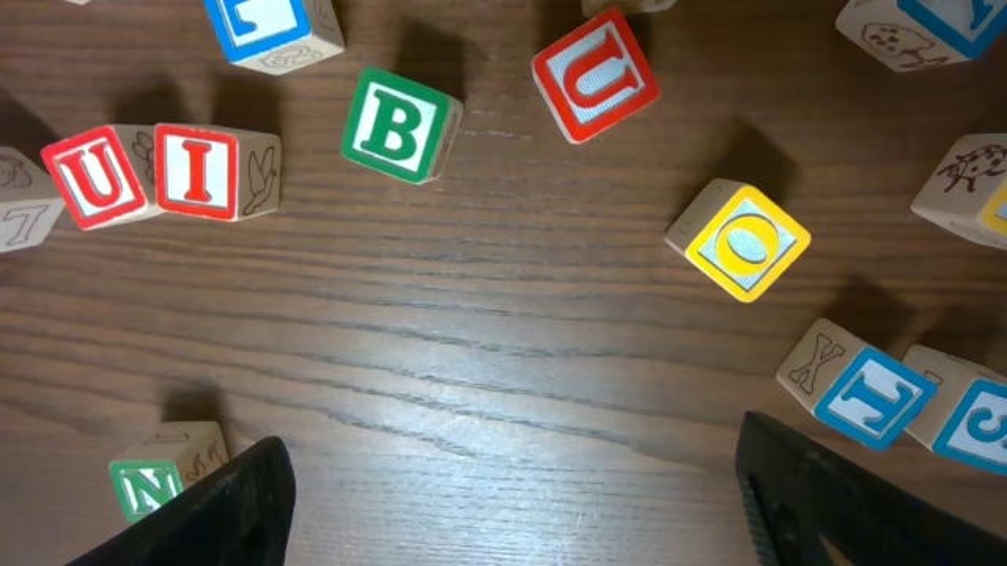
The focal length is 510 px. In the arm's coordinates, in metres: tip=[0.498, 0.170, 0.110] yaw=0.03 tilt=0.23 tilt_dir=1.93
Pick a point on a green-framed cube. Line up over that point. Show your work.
Green-framed cube: at (400, 132)
Spot straight below the gripper: (521, 308)
Gap right in the picture ≈ -0.039 m
Gap up in the picture ≈ 0.066 m
Picture right, in the arm's axes = (cos(yaw), sin(yaw)) = (cos(0.03), sin(0.03)) = (1.000, 0.030)
Picture up, in the arm's axes = (-sin(yaw), cos(yaw)) = (-0.030, 1.000)
Move = gap right × picture right + gap up × picture up = -0.039 × (1.000, 0.030) + 0.066 × (-0.030, 1.000) = (-0.041, 0.065) m
Goal = tip + move = (0.498, 0.170) + (-0.041, 0.065) = (0.457, 0.235) m
Distance to move = √((-0.041)² + 0.065²) = 0.077 m
Lined up before the move (within 0.02 m)? 0.077 ≥ 0.02, so no
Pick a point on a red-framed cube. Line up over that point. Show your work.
Red-framed cube: at (217, 162)
Spot straight below the gripper: (521, 308)
Gap right in the picture ≈ -0.101 m
Gap up in the picture ≈ 0.056 m
Picture right, in the arm's axes = (cos(yaw), sin(yaw)) = (cos(0.03), sin(0.03)) = (1.000, 0.030)
Picture up, in the arm's axes = (-sin(yaw), cos(yaw)) = (-0.030, 1.000)
Move = gap right × picture right + gap up × picture up = -0.101 × (1.000, 0.030) + 0.056 × (-0.030, 1.000) = (-0.103, 0.053) m
Goal = tip + move = (0.498, 0.170) + (-0.103, 0.053) = (0.395, 0.223) m
Distance to move = √((-0.103)² + 0.053²) = 0.116 m
Lined up before the move (within 0.02 m)? 0.116 ≥ 0.02, so no
